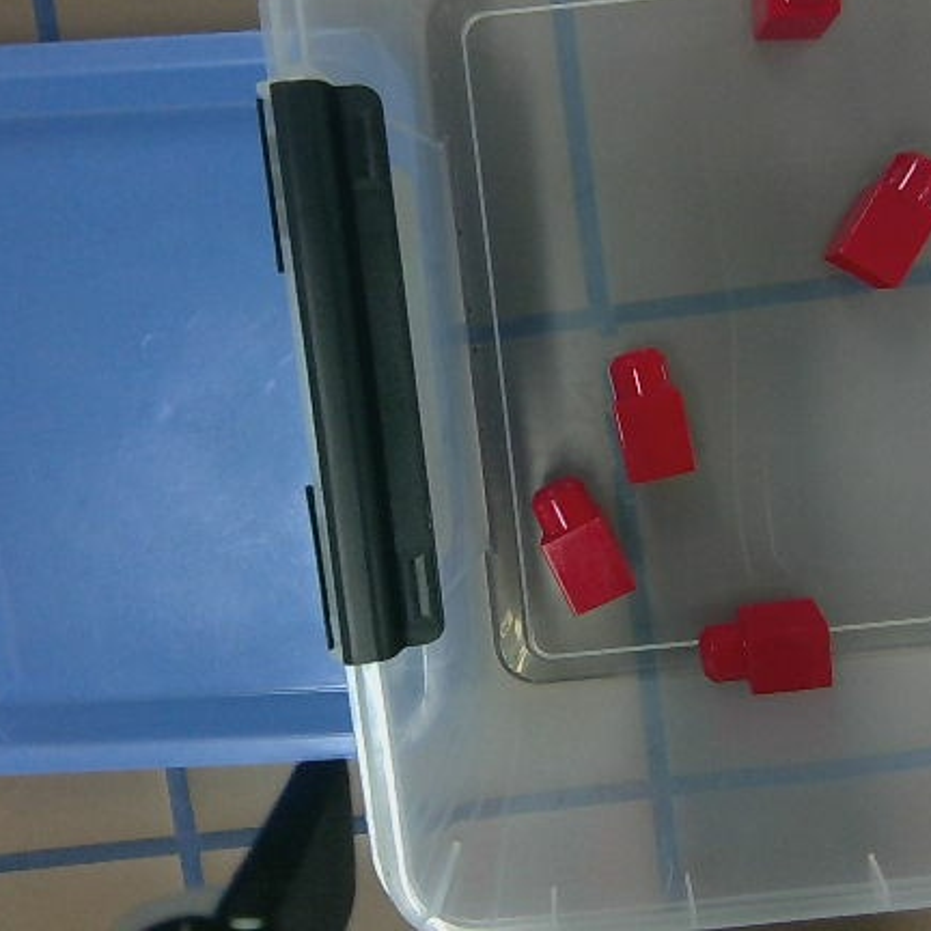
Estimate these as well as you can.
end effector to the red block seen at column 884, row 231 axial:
283 mm
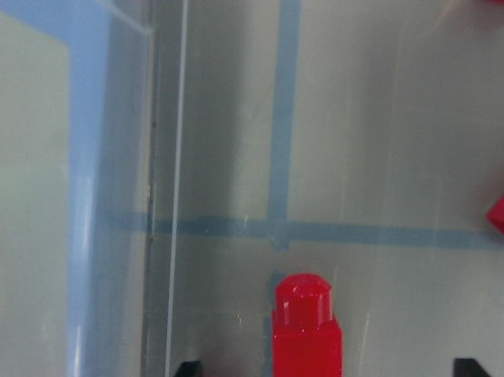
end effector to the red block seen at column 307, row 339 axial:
22 mm
